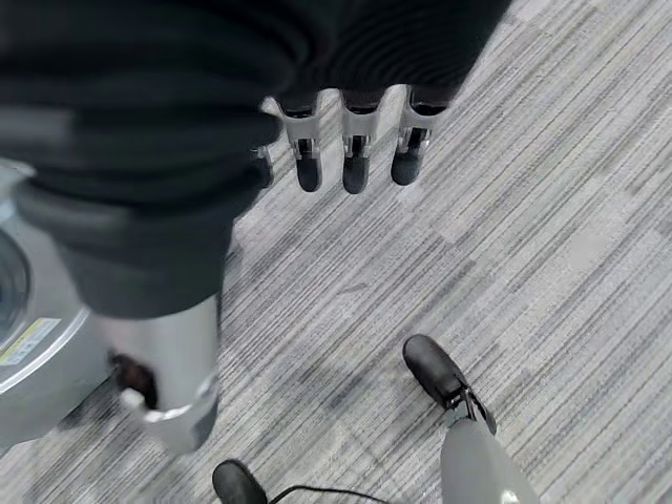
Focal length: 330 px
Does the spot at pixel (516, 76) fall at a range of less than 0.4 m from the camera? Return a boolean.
False
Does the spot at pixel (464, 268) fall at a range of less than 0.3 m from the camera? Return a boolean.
False
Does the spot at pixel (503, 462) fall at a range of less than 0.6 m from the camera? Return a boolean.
True
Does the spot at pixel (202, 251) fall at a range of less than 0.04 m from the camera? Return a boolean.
False
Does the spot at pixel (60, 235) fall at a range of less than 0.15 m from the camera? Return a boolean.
True
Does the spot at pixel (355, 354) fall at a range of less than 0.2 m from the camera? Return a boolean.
False
